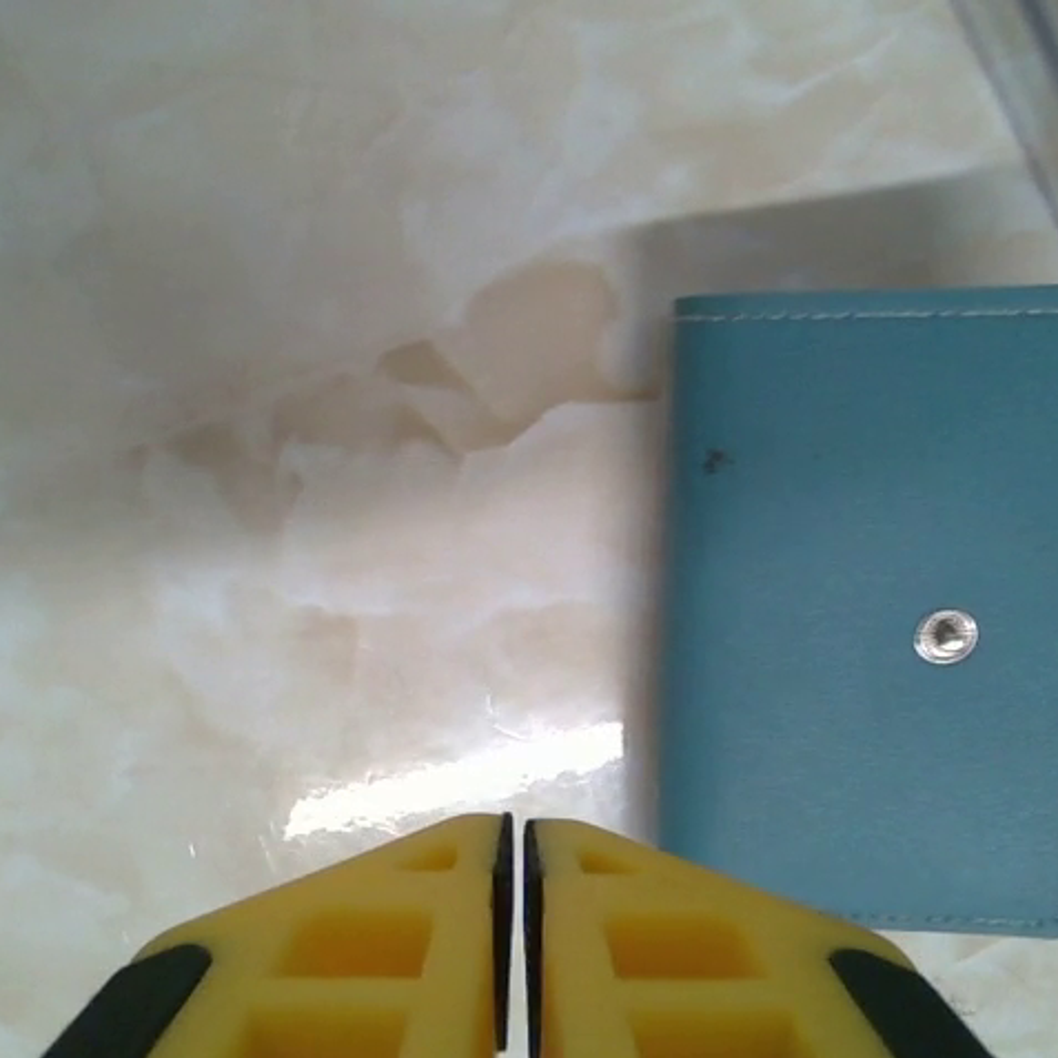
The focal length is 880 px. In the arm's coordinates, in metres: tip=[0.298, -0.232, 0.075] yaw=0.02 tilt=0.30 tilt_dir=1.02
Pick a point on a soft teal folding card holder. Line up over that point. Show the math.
Soft teal folding card holder: at (894, 455)
Going straight down, the gripper lands at: (461, 662)
Error right in the image ~ 0.062 m
Error up in the image ~ 0.039 m
Image right, in the arm's axes = (cos(yaw), sin(yaw)) = (cos(0.02), sin(0.02)) = (1.000, 0.020)
Image up, in the arm's axes = (-sin(yaw), cos(yaw)) = (-0.020, 1.000)
Move = error right * image right + error up * image up = 0.062 * (1.000, 0.020) + 0.039 * (-0.020, 1.000) = (0.061, 0.040) m
New position = tip + move = (0.298, -0.232) + (0.061, 0.040) = (0.359, -0.192) m
Length of the move = sqrt(0.061**2 + 0.040**2) = 0.073 m
Already lined up (within 0.02 m)? 0.073 >= 0.02, so no
